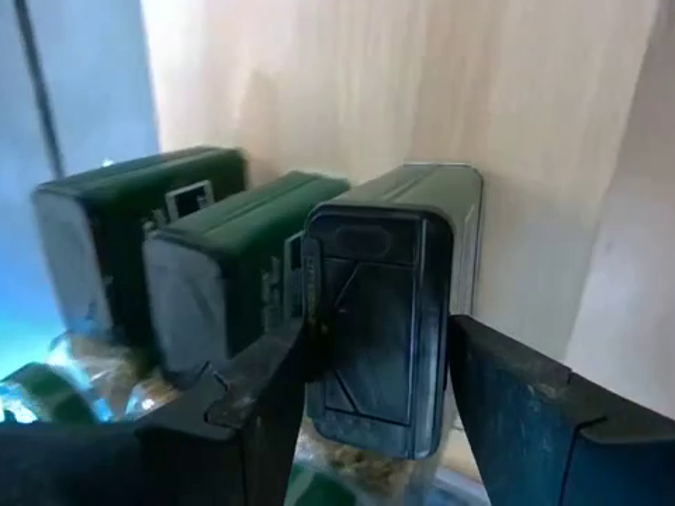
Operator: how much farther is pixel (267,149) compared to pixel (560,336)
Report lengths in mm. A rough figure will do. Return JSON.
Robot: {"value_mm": 29}
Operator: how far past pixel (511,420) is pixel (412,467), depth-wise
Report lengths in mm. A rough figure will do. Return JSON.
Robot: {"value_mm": 45}
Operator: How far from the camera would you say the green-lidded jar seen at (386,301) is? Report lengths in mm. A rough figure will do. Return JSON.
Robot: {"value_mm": 94}
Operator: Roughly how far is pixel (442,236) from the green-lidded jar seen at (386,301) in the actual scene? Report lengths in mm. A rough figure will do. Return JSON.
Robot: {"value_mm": 17}
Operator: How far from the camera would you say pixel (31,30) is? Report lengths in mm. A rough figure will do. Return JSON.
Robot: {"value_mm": 1505}
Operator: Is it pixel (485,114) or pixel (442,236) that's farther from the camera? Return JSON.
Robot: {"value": "pixel (485,114)"}
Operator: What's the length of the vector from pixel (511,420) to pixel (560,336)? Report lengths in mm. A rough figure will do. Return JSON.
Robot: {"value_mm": 109}
